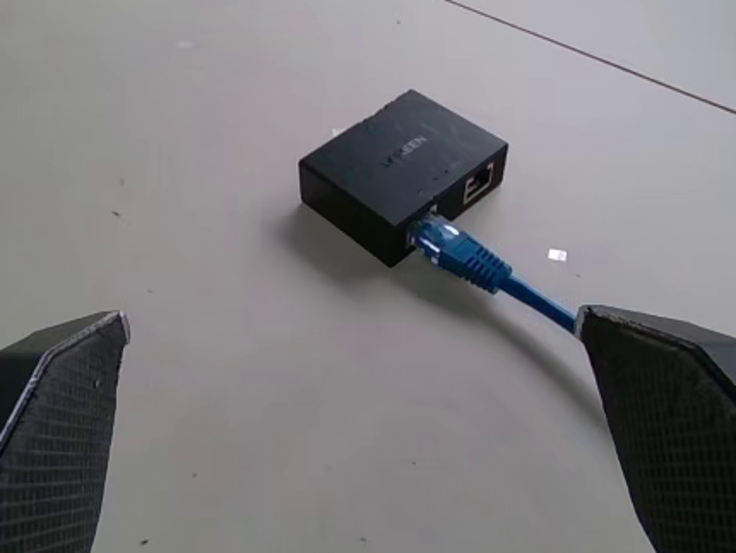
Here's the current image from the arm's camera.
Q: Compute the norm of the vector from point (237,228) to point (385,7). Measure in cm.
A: 14.8 cm
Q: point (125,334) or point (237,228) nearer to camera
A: Point (125,334)
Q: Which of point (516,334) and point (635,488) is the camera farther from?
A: Point (516,334)
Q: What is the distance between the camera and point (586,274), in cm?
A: 21.2 cm
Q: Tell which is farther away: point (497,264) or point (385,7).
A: Point (385,7)
